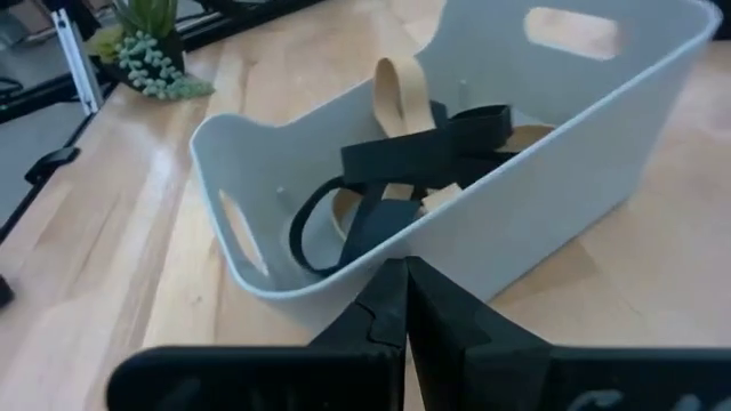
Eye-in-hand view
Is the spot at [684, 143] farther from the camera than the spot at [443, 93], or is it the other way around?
My answer is the spot at [443, 93].
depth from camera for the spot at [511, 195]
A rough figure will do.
The spot at [511, 195] sits about 0.12 meters away.
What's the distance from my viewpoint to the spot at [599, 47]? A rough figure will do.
It's 0.28 meters away.
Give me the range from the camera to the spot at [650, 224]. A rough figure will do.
Somewhere near 0.17 meters.
